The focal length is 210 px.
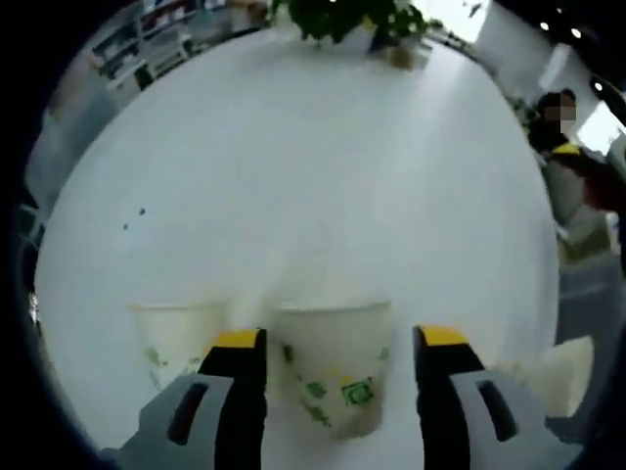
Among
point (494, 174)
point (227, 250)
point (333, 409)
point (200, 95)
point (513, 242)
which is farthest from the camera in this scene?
point (200, 95)

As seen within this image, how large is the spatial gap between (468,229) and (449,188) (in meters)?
0.055

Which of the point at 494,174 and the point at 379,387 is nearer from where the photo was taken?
the point at 379,387

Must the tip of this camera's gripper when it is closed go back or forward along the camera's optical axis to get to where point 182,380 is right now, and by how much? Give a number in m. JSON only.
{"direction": "back", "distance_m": 0.074}

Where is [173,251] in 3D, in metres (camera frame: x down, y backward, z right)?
(0.010, -0.155, -0.153)

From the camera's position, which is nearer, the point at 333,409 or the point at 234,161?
the point at 333,409

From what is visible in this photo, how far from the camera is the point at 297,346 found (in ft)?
0.457

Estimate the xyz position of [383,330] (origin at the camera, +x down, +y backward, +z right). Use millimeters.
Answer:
(70, -150, 39)

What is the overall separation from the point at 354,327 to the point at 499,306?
16.3cm

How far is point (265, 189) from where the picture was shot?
0.189m

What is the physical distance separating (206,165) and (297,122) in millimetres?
125

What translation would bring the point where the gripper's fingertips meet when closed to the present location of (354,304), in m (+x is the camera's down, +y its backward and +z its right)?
(-0.001, -0.032, 0.018)

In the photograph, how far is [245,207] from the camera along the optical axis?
0.589 ft

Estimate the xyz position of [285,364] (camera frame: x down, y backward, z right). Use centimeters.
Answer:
(9.2, -13.2, -3.7)

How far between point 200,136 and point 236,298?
227mm

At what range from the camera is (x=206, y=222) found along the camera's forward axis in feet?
0.557

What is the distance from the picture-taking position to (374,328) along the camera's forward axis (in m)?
0.150

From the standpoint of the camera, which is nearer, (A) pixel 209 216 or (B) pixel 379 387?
(B) pixel 379 387

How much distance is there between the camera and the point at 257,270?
0.159 m

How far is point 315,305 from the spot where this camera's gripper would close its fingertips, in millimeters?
31

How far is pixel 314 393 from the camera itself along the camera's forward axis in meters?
0.126

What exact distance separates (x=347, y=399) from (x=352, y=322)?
0.209ft

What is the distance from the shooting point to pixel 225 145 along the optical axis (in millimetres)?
210

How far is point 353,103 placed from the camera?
0.265 m

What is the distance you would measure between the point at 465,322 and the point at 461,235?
0.295 ft

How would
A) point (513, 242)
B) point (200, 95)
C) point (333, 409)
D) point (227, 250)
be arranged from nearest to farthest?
1. point (333, 409)
2. point (227, 250)
3. point (513, 242)
4. point (200, 95)

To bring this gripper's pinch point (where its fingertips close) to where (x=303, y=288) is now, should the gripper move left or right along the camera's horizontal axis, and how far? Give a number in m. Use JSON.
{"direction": "left", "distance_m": 0.021}
